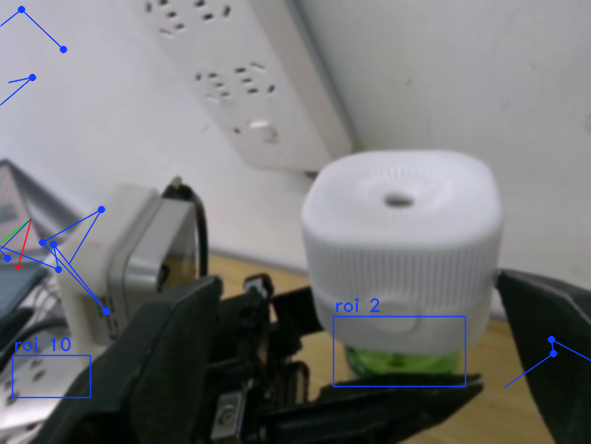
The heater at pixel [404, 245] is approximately 5 cm in width.
